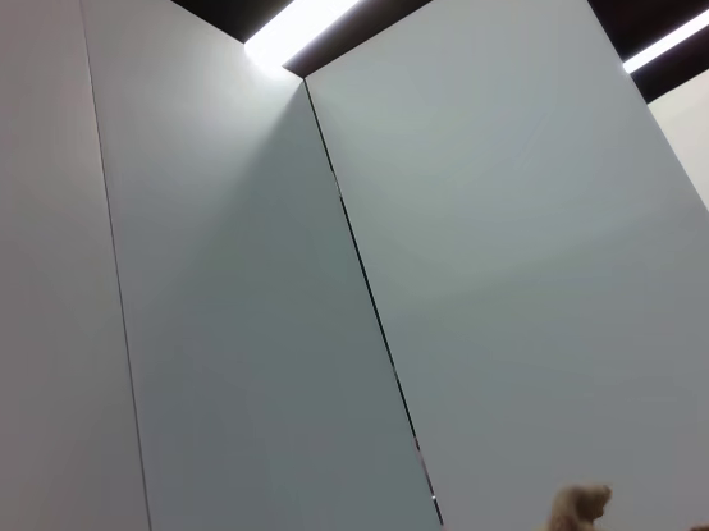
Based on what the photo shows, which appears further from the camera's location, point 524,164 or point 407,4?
point 407,4

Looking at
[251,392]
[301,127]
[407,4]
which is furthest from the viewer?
[407,4]

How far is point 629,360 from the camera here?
0.927m

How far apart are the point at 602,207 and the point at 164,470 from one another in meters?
0.627

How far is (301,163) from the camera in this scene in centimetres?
118.7

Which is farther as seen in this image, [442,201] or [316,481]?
[442,201]

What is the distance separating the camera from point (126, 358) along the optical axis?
69.2 cm

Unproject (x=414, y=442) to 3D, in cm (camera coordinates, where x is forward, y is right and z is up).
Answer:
(107.1, 8.1, -24.1)

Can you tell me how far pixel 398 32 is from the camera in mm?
1276

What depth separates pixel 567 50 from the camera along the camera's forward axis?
1.084 metres

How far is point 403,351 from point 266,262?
0.260 meters

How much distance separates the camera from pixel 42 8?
32.27 inches

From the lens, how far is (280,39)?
1.309 m

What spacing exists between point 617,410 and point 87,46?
0.728m

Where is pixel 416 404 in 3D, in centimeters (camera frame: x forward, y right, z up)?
(107.3, 8.5, -19.1)

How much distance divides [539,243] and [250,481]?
1.638 feet

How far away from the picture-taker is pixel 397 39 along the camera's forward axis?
1274 millimetres

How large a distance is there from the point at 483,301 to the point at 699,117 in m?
0.681

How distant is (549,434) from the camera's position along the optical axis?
3.137ft

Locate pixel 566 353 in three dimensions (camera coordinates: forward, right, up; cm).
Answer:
(97.2, 26.0, -10.9)

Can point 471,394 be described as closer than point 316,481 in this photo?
No

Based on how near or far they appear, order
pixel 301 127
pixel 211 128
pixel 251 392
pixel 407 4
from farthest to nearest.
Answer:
pixel 407 4 > pixel 301 127 > pixel 211 128 > pixel 251 392

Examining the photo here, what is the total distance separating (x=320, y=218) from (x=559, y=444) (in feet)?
1.505
